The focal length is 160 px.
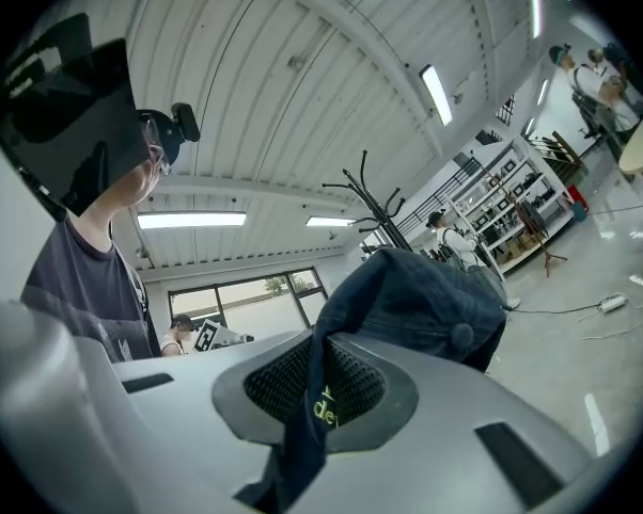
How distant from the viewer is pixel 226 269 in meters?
2.982

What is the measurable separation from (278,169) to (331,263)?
11.419 ft

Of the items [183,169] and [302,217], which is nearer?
[183,169]

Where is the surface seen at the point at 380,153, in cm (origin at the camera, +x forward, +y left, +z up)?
(225.5, -95.0, 167.5)

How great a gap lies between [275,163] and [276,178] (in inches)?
8.97

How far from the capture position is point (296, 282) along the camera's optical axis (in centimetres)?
412.4

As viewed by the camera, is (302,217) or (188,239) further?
(302,217)

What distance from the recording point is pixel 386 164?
2554 mm

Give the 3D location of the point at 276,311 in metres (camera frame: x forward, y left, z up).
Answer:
(3.431, 1.008, -1.222)

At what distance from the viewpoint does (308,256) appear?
4370 mm

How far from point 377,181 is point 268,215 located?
213.7 centimetres

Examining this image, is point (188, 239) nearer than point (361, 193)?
No

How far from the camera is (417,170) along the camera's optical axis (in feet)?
9.938

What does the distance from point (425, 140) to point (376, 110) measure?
57.58 inches

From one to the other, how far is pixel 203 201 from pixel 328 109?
1.818m

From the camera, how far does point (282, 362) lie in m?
0.076

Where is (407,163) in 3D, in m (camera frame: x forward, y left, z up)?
(2.717, -1.694, 1.847)

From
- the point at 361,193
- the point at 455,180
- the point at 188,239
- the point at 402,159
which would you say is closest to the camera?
the point at 361,193

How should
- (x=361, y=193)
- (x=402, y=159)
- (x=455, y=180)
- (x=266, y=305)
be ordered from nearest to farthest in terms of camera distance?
(x=361, y=193) → (x=402, y=159) → (x=266, y=305) → (x=455, y=180)

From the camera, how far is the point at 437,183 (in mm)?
6400

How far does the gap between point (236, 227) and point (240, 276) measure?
4.343ft

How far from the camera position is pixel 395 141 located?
212.6 centimetres

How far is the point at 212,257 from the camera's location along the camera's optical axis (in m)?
2.732
